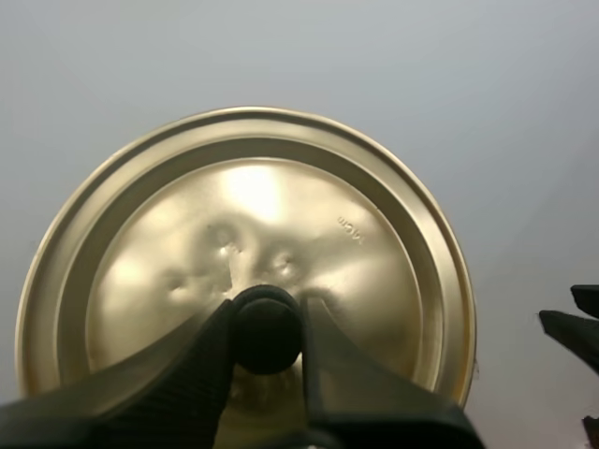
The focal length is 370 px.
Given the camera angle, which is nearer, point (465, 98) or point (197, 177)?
point (197, 177)

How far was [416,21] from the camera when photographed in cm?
41.2

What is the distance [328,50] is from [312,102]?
6.1cm

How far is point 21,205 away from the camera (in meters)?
0.368

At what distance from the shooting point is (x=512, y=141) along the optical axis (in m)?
0.446

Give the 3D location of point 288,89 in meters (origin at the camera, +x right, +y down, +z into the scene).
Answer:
(-0.019, -0.148, 0.400)

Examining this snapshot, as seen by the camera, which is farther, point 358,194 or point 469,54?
point 469,54

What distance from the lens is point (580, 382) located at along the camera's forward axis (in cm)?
55.1

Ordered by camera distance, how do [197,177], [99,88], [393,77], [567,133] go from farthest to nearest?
[567,133] > [393,77] > [99,88] > [197,177]

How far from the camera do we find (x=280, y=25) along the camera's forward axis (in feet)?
1.290

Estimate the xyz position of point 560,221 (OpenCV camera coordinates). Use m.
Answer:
(0.338, -0.003, 0.480)

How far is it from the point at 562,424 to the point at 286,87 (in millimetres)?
642

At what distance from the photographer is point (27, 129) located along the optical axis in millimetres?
365

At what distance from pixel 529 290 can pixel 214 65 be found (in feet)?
1.606

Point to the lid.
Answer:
[356, 243]

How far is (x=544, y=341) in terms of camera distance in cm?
51.6

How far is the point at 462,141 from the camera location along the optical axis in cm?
43.4

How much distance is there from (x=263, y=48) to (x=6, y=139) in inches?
10.96
